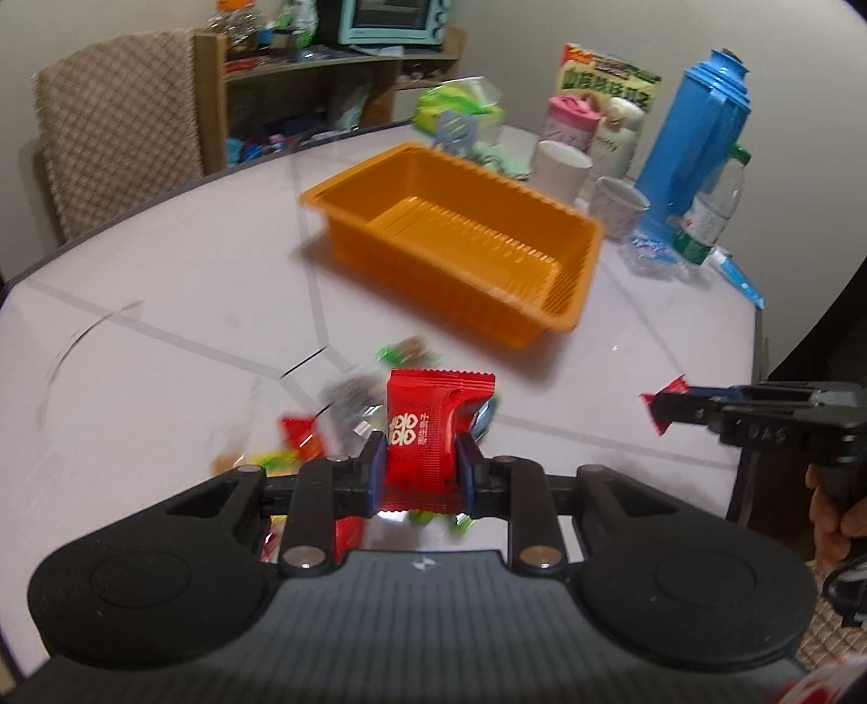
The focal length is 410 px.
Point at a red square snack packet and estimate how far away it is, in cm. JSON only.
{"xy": [434, 423], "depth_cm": 14.7}
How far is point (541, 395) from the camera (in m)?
0.34
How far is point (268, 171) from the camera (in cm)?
50.8
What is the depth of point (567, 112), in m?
0.54
